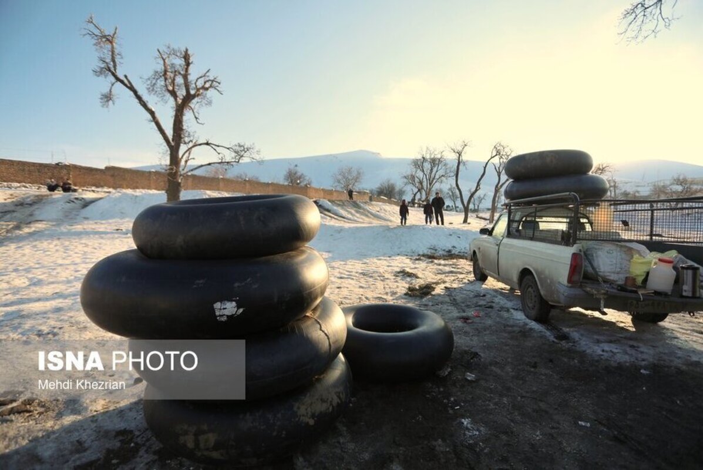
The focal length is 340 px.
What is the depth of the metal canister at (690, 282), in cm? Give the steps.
Edge pixels: (689, 264), (690, 297)
True size ≈ 40.0 cm
Apparent size = √((690 - 689)² + (297 - 264)²) = 33 px
Depth = focal length × true size / apparent size = 340 × 40.0 / 33 = 412.1 cm
